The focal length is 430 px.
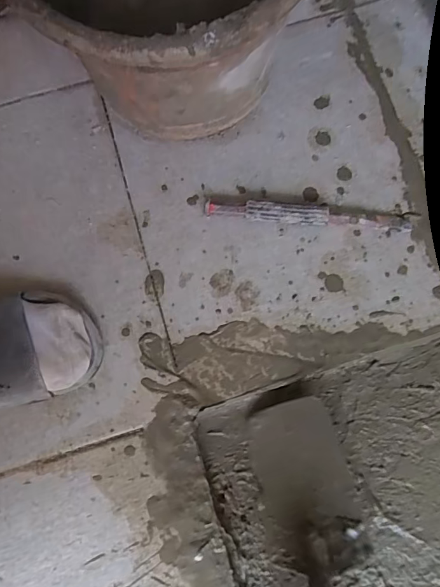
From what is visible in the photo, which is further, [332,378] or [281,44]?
[281,44]

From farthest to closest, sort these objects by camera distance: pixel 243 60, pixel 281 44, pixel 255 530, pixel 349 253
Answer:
pixel 281 44, pixel 349 253, pixel 255 530, pixel 243 60

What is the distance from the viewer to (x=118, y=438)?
1.336 ft

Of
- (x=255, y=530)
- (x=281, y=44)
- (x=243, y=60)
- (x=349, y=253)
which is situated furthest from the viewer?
(x=281, y=44)

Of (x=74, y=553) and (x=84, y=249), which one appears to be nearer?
(x=74, y=553)

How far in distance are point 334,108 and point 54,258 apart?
1.147 feet

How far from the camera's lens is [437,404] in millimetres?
413

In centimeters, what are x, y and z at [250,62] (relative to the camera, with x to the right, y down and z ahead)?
(2.6, -19.7, 36.9)

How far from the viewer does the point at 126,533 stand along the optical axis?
0.39 meters

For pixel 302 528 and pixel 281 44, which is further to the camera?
pixel 281 44

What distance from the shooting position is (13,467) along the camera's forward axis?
0.40 m

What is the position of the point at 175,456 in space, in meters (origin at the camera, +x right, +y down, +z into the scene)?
(-0.041, 0.151, 0.400)

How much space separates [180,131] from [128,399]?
27.7 centimetres

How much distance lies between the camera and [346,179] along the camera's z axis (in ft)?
1.54

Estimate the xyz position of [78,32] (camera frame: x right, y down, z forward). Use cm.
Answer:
(-9.5, -17.6, 29.1)

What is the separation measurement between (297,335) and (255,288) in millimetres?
62

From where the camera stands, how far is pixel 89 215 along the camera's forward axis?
46.2 cm

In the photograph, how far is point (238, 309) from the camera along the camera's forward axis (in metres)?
0.43

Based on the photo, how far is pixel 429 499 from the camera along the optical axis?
39.2cm

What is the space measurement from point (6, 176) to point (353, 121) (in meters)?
0.39

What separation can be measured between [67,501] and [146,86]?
1.225 ft

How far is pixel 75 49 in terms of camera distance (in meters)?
0.30

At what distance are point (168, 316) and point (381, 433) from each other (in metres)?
0.23
